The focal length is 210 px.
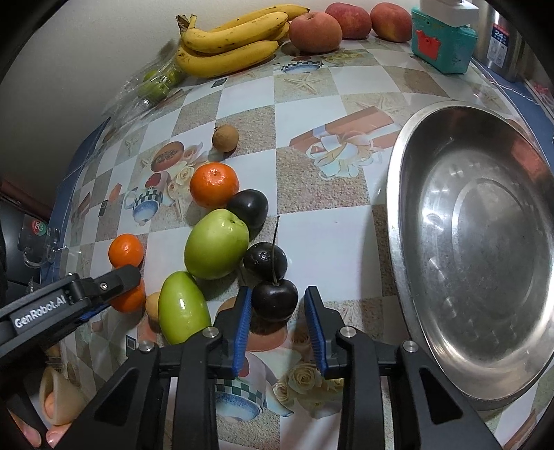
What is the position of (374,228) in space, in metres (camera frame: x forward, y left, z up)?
(0.129, -0.065, 0.007)

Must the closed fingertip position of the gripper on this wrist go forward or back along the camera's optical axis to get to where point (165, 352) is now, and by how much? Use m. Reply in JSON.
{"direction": "back", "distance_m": 0.061}

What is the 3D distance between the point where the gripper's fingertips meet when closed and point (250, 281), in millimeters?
24

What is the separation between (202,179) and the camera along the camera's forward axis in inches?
5.57

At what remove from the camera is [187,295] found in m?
0.124

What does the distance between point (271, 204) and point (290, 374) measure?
0.119 m

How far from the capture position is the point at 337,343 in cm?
7.5

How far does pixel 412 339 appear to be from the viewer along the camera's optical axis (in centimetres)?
7.8

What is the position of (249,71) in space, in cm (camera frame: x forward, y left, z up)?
(22.0, 3.6, 22.4)

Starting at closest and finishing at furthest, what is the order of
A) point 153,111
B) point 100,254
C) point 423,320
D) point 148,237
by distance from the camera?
point 423,320 < point 148,237 < point 100,254 < point 153,111

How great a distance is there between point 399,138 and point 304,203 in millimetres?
80

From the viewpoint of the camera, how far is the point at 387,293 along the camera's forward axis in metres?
0.116

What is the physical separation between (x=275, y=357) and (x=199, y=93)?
320mm

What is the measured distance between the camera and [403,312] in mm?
83

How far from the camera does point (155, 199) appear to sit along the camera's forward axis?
19.5 cm

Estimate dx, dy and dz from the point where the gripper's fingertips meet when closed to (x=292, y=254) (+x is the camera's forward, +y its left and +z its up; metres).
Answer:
(0.011, -0.010, 0.026)

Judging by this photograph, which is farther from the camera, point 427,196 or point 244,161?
point 244,161

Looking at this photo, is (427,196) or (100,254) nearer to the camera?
(427,196)

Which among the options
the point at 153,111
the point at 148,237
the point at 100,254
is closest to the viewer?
the point at 148,237

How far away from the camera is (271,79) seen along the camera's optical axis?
20.0 centimetres

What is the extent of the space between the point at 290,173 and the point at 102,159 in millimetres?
373

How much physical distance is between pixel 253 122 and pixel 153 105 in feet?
0.836

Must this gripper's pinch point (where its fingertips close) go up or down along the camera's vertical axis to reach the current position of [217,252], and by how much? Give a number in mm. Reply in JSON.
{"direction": "up", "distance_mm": 28}

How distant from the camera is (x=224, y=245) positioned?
0.386 ft

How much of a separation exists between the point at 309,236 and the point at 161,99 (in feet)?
1.171

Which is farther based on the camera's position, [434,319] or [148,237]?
[148,237]

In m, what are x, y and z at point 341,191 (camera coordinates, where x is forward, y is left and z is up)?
(0.143, -0.047, 0.033)
